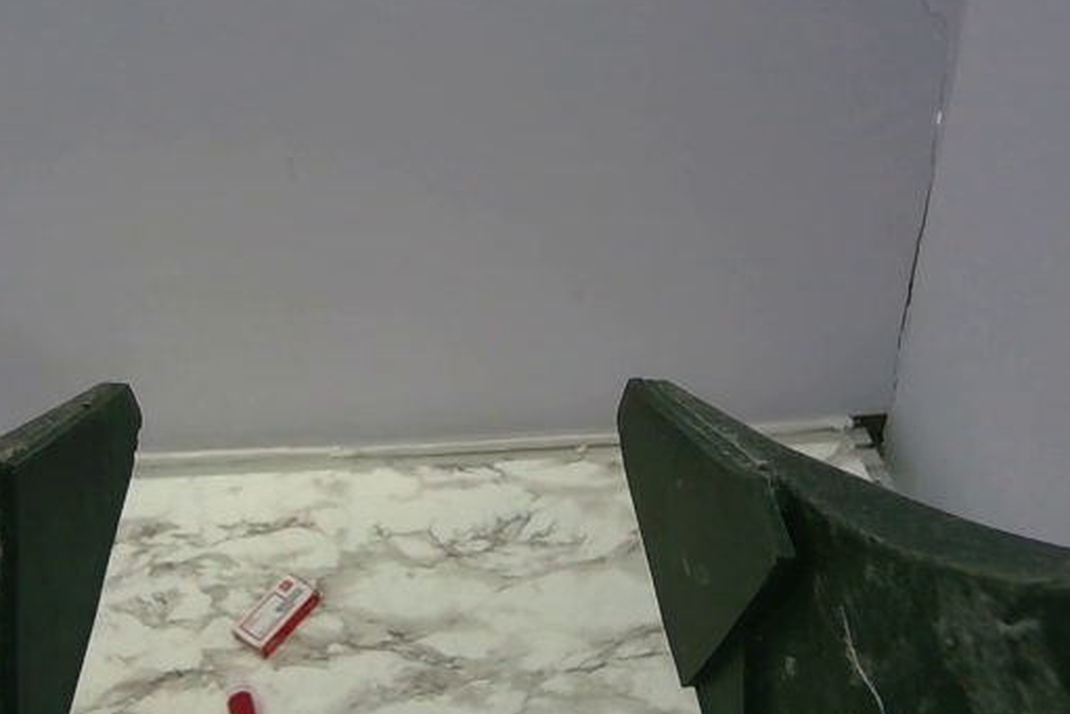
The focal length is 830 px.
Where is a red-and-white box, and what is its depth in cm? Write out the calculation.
Pixel: (292, 599)
Edges: (249, 643), (306, 582)
Size in pixels = sqrt((306 - 249)**2 + (643 - 582)**2) = 83 px
Physical size ~ 6.9 cm
Depth = focal length * physical size / size in pixels = 830 * 6.9 / 83 = 69.0 cm
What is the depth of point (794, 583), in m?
0.09
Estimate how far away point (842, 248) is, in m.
0.72
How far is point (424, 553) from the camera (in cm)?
75.5
